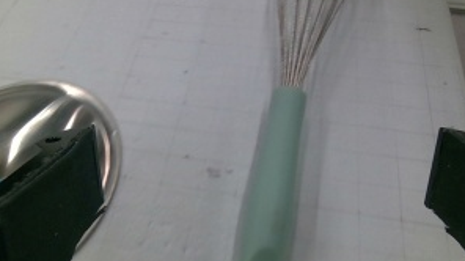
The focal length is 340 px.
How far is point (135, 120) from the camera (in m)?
0.233
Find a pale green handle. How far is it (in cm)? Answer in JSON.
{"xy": [269, 202], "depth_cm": 17.7}
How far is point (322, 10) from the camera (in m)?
0.279
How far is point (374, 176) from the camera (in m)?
0.204
